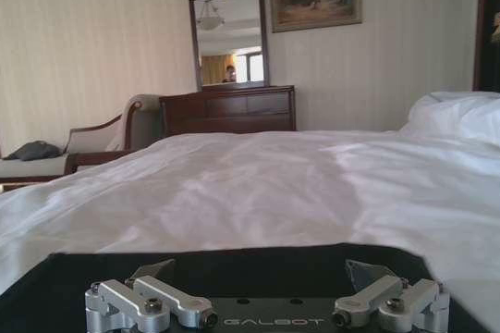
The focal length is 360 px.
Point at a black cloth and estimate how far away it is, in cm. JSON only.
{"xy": [39, 149], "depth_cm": 339.4}
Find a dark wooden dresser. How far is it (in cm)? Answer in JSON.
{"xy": [259, 109], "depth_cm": 304.3}
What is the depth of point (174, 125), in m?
3.178
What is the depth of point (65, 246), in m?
0.391
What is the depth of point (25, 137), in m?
3.910
